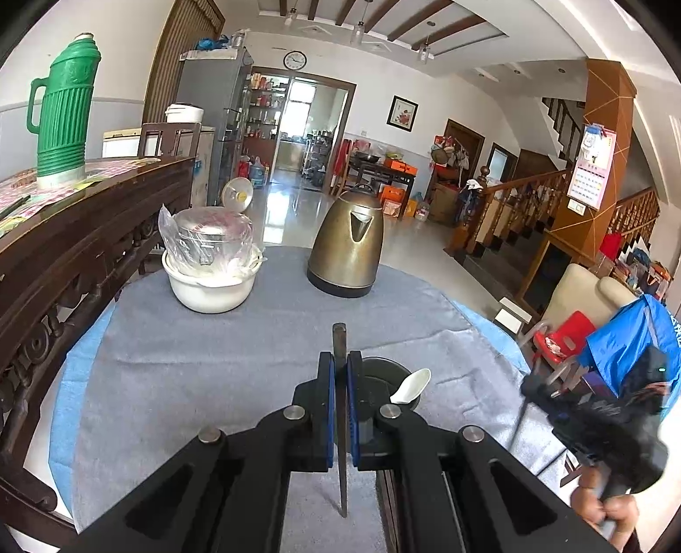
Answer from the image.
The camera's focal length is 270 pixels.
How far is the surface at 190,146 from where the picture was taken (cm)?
117.7 centimeters
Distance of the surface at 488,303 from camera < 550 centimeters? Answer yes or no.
yes
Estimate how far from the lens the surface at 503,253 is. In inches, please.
113.0 inches
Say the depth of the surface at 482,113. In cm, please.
406.8 centimeters
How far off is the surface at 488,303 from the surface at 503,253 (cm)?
102.6 centimeters
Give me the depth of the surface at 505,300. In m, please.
1.869 meters
